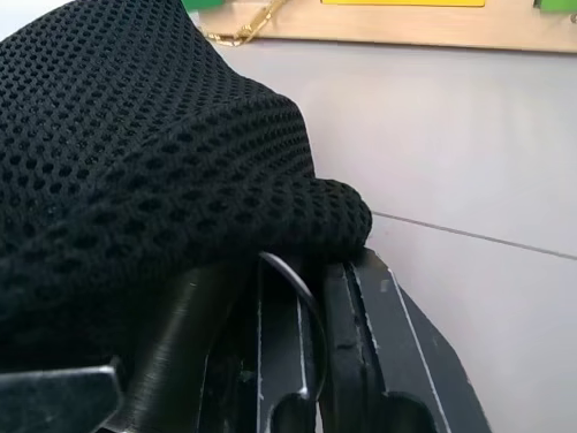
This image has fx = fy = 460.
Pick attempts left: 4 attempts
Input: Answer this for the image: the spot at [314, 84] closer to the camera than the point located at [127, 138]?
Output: no
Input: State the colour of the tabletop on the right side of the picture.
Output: The tabletop is white.
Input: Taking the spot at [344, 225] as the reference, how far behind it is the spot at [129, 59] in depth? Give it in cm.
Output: approx. 2.6 centimetres
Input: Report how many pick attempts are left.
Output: There are 4 attempts left.
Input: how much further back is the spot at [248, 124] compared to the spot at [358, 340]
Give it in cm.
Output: approx. 2.3 centimetres
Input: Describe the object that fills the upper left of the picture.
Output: It is a piece of mesh fabric with many small holes.
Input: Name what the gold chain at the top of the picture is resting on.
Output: A light wooden board
